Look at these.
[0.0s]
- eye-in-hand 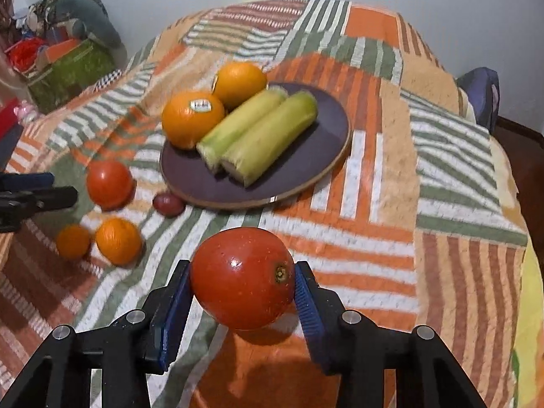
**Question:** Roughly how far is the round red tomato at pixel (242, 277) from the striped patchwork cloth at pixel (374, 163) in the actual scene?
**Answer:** roughly 16.1 cm

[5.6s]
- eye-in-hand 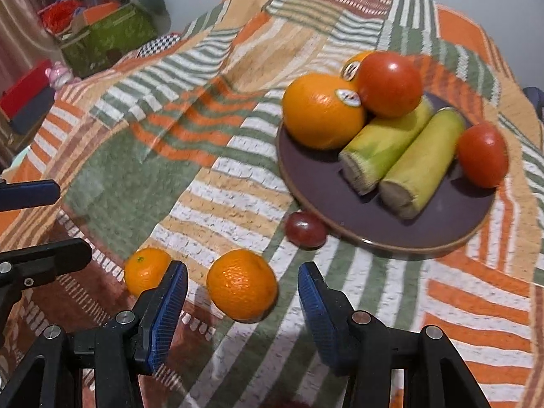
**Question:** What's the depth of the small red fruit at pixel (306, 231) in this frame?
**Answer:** roughly 15.1 cm

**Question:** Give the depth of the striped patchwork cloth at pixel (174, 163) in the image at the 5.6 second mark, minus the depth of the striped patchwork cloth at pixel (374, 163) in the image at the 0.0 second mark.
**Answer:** 3.4 cm

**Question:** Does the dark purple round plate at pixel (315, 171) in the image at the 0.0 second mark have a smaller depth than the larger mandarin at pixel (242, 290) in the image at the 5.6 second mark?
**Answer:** no

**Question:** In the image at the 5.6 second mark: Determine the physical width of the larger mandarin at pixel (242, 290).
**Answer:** roughly 3.9 cm

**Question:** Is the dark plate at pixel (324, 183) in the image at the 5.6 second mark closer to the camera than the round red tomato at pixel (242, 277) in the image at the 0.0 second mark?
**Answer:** no

